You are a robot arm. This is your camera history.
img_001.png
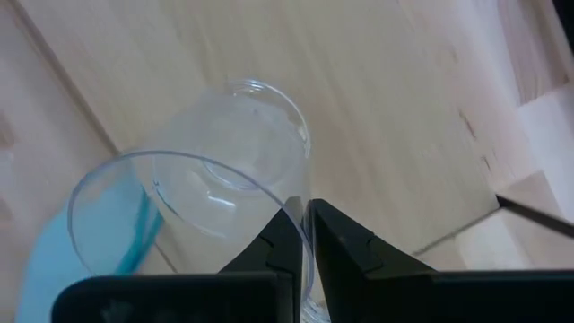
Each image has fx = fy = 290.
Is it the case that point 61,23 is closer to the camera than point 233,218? No
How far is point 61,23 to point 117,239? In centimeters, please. 16.8
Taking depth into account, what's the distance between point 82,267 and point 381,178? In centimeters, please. 23.4
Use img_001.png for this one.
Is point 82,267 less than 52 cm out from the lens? Yes
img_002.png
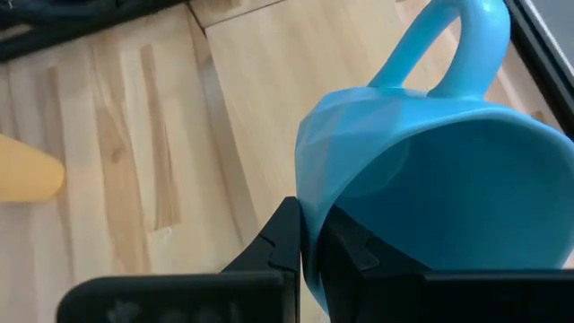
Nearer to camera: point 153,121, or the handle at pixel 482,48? handle at pixel 482,48
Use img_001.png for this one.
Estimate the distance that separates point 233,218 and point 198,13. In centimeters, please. 12.4
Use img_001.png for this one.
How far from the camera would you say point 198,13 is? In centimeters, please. 17.4
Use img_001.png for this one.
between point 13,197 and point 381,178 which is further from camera point 13,197
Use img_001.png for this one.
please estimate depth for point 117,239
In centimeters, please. 22.8
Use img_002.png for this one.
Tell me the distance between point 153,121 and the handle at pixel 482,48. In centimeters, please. 34.4
